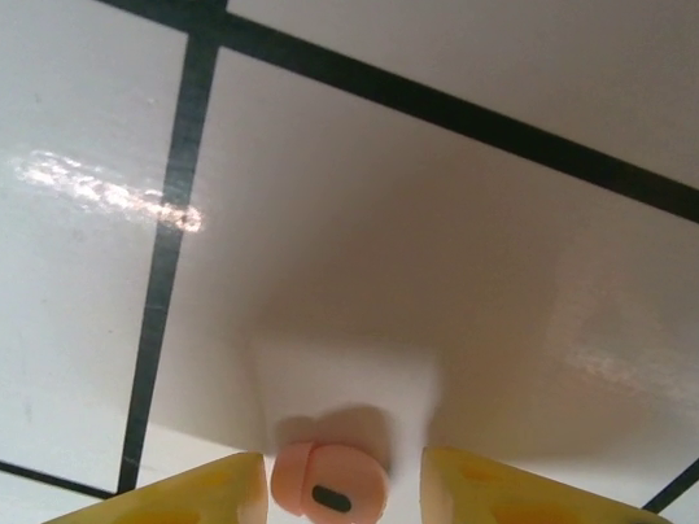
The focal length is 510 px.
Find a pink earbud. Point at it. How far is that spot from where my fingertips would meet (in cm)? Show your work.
Where the fingertips would meet: at (341, 477), depth: about 9.3 cm
Pink earbud: at (332, 484), depth: about 8.9 cm
Ahead = object depth - fingertip depth = 8.9 - 9.3 = -0.4 cm
Right of the fingertips: about -0.2 cm
Down from the fingertips: about 0.0 cm
Distance = sqrt(ahead^2 + right^2 + down^2) = sqrt((-0.4)^2 + (-0.2)^2 + 0.0^2) = 0.4 cm
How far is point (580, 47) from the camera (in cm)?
5.8
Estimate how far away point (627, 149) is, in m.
0.063
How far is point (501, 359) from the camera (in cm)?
8.3
